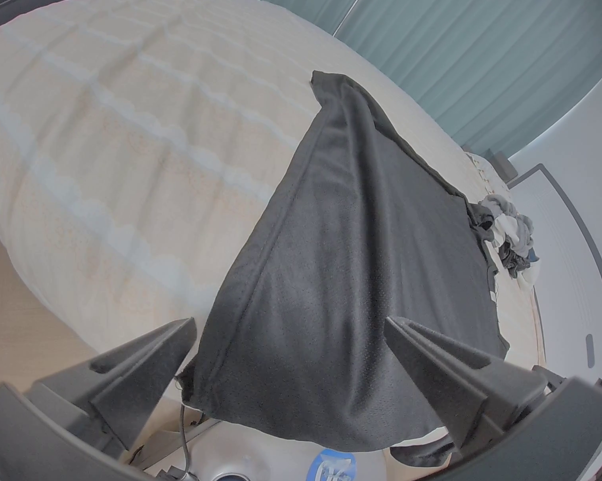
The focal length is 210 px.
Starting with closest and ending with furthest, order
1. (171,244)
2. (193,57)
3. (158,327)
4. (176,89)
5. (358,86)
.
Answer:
(158,327) < (171,244) < (176,89) < (193,57) < (358,86)

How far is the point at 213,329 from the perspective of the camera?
8.9 cm

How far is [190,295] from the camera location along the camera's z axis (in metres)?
0.09

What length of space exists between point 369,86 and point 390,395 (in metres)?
0.65

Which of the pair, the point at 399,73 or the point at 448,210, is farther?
the point at 399,73

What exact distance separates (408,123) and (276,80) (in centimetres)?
44.3

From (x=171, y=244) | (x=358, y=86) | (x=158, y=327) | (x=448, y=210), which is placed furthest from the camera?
(x=448, y=210)

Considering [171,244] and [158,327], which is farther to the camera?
[171,244]

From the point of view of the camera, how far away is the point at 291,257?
0.12m

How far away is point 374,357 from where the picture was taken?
12.5 centimetres

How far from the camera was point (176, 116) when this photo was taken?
0.408 feet

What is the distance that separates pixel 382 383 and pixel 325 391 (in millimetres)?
46

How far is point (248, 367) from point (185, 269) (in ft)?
0.19

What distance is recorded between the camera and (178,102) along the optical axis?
130mm

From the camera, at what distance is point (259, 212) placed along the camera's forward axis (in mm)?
130

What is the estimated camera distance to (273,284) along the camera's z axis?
11.2cm

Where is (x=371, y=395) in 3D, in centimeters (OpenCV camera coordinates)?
(4.7, 10.1, 11.5)

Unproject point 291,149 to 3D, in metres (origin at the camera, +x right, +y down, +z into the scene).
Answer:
(-0.008, -0.081, 0.171)

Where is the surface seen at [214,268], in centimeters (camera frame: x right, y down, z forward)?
(-4.5, 1.5, 10.3)

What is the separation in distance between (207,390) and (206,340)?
24 mm

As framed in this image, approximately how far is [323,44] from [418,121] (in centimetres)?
42.9

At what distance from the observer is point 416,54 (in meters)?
0.96
